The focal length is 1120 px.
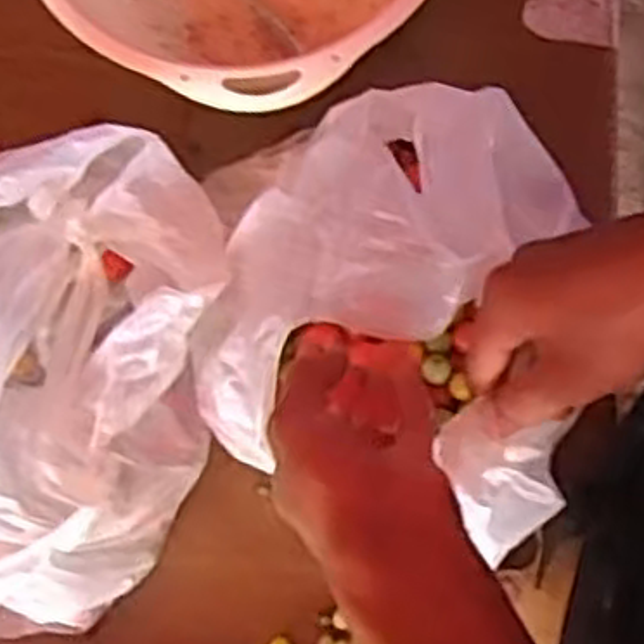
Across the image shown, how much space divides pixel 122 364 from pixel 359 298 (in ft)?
0.478

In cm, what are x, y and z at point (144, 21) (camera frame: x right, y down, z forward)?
(-11.0, -18.7, 70.9)

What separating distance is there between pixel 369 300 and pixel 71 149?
0.612 feet

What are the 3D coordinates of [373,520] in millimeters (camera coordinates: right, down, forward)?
(18, 69, 399)

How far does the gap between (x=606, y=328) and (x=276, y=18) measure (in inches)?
14.78

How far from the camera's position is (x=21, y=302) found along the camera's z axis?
0.566 meters

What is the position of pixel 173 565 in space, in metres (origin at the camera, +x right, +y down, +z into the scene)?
(-0.079, 0.132, 0.640)

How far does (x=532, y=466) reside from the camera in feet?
1.637

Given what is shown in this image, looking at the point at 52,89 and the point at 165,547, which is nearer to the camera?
the point at 165,547

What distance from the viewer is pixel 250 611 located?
0.639 meters

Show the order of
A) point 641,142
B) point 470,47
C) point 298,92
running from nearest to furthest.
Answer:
point 298,92 < point 470,47 < point 641,142

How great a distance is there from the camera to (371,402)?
51.3 cm

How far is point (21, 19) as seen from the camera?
2.362 feet

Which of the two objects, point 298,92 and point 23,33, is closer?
point 298,92

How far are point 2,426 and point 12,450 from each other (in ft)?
0.042

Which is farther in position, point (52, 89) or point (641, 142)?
point (641, 142)

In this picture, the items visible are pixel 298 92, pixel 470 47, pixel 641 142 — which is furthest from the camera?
pixel 641 142

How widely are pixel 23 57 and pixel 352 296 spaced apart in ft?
1.130

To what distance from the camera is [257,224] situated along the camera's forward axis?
569mm

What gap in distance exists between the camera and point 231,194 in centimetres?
63.7

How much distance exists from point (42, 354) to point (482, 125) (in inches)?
11.57

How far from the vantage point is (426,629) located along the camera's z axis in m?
0.371

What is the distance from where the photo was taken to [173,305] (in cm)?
57.2
